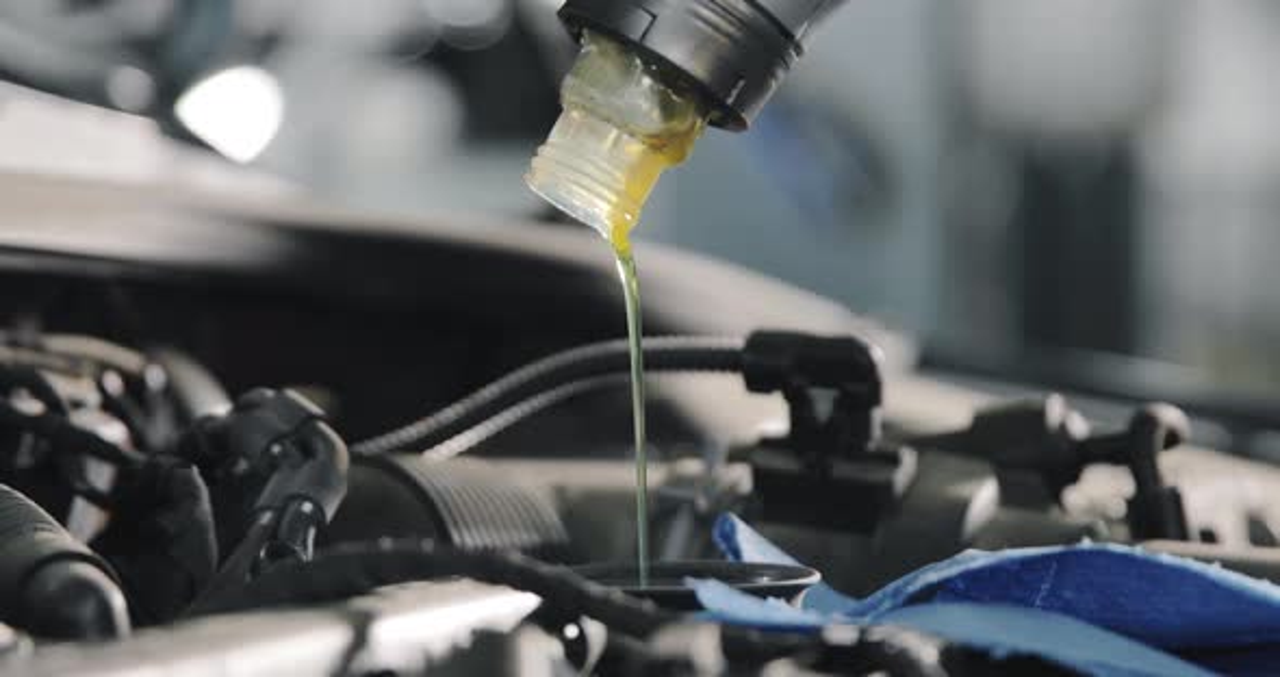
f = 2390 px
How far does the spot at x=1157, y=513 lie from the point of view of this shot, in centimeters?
Roughly 83.4 centimeters
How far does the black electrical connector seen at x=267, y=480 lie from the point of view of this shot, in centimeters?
Roughly 77.3 centimeters
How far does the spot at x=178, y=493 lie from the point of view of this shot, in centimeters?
Roughly 79.9 centimeters
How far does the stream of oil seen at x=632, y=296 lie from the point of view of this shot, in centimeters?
Roughly 75.5 centimeters
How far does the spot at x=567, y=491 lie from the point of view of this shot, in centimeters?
Roughly 92.1 centimeters
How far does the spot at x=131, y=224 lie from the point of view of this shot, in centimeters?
Roughly 98.8 centimeters
